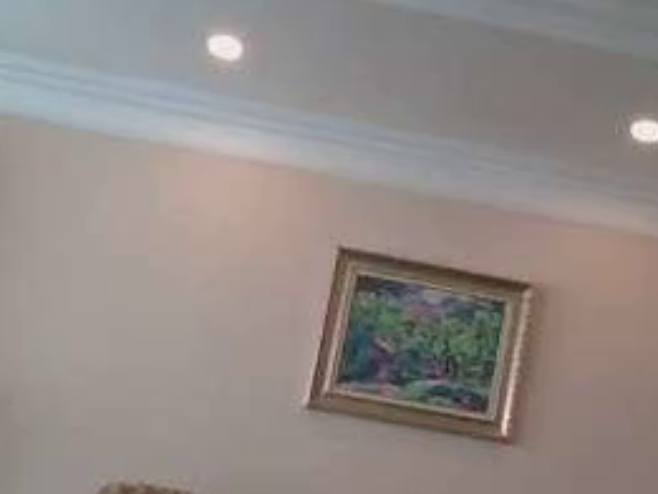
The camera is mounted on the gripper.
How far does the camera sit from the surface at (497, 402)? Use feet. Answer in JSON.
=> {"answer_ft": 11.8}
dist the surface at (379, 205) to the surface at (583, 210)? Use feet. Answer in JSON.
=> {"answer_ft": 2.6}
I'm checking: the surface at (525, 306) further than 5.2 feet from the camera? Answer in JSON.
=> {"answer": true}
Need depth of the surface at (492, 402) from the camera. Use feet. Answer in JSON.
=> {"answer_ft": 11.8}
